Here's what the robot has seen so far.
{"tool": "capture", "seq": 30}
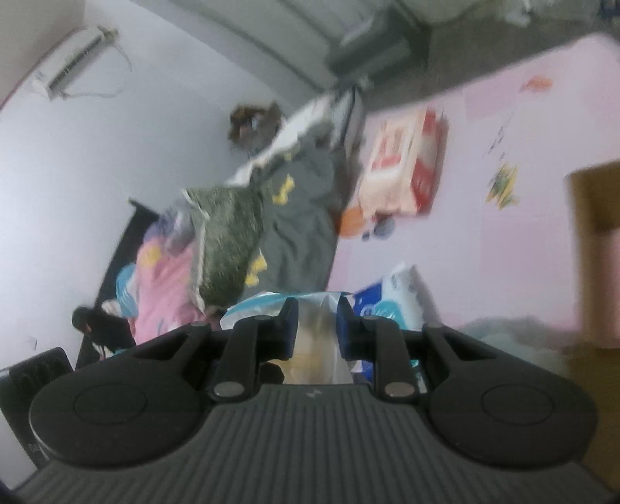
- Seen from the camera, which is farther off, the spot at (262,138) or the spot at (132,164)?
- the spot at (262,138)
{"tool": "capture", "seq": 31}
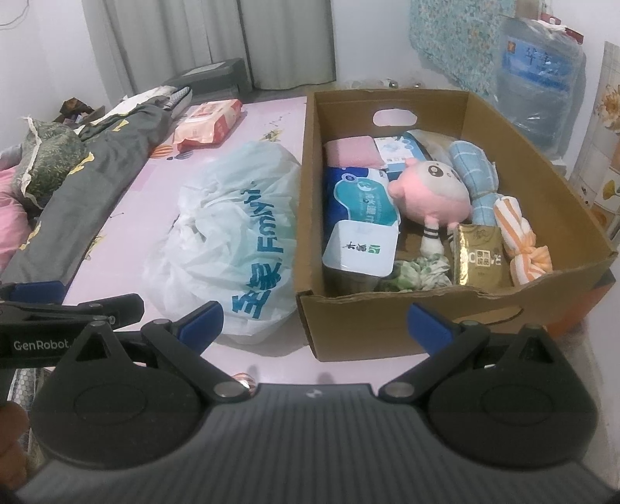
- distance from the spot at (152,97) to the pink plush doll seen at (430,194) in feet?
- 2.8 feet
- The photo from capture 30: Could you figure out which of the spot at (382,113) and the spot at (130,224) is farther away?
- the spot at (130,224)
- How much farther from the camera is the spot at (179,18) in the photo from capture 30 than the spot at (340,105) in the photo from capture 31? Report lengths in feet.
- 4.4 feet
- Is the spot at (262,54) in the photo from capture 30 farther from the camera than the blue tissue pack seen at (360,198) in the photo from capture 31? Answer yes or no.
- yes
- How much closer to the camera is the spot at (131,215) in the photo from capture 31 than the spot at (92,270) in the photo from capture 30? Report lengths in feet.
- 4.5 feet
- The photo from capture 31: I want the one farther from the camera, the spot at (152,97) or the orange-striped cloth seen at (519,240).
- the spot at (152,97)
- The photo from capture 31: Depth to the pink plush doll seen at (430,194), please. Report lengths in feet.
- 1.0 feet
